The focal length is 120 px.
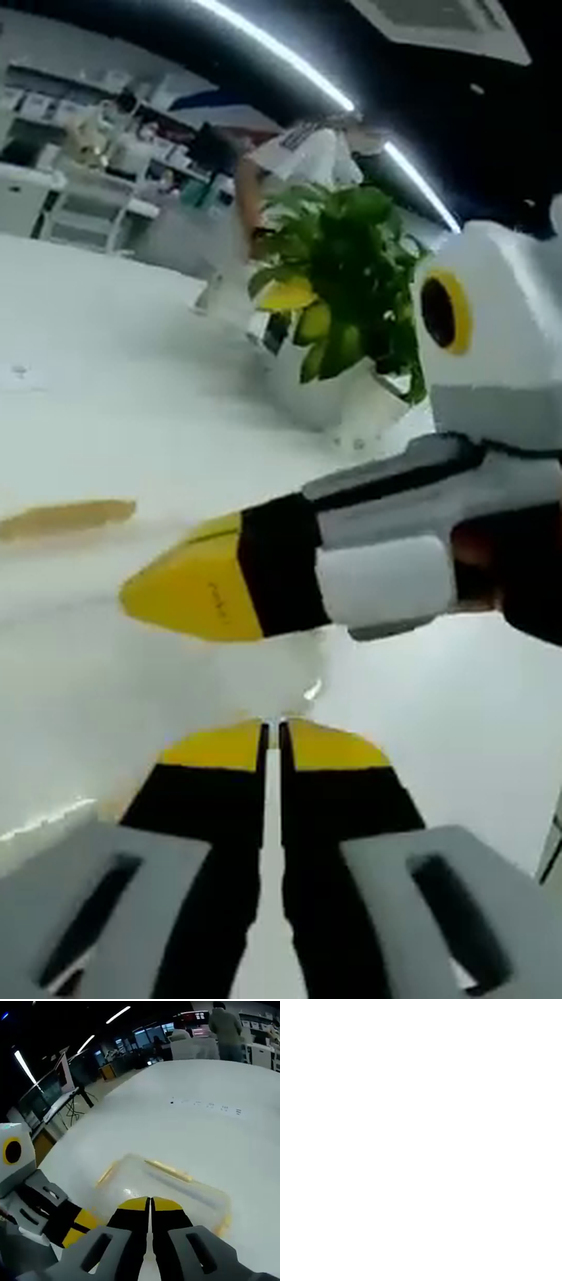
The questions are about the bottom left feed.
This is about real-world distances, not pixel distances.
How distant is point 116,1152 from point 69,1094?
529mm

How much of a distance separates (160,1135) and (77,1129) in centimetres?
44.0

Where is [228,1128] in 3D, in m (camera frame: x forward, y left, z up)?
(0.226, -0.200, 0.029)

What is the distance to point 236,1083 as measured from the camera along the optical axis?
32.7cm

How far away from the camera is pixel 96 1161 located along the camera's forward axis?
0.33m

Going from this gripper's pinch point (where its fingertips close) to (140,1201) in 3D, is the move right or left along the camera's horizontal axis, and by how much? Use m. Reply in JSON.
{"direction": "left", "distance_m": 0.020}

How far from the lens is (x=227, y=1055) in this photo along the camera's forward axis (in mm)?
1400

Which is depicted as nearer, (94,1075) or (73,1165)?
(73,1165)

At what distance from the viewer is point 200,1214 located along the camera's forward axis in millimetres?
148

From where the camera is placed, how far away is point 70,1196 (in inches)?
10.96

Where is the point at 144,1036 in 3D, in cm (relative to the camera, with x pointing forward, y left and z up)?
(346.8, -8.3, 397.3)

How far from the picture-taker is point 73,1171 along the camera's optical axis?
0.34 m

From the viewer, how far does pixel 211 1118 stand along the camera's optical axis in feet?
0.88

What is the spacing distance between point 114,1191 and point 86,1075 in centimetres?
569.4

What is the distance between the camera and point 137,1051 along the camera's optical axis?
3.95m

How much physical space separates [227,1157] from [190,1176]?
8.1 centimetres

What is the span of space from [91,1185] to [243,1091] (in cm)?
54.6

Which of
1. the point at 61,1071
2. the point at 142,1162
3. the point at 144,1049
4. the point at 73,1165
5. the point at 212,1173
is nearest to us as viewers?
the point at 212,1173

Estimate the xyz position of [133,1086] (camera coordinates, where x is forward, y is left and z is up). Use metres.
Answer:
(0.631, 0.036, 0.295)

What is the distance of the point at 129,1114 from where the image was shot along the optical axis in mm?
427

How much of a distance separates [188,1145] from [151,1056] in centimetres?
492.1

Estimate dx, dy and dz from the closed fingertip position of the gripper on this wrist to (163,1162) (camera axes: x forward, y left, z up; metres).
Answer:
(0.118, -0.027, 0.014)

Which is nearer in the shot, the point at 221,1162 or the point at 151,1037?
the point at 221,1162

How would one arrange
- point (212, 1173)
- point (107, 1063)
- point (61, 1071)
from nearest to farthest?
point (212, 1173) < point (61, 1071) < point (107, 1063)

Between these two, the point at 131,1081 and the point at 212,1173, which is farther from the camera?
the point at 131,1081

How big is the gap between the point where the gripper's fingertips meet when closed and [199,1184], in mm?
99

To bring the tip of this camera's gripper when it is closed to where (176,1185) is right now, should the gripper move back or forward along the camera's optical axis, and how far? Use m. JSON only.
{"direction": "forward", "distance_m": 0.073}
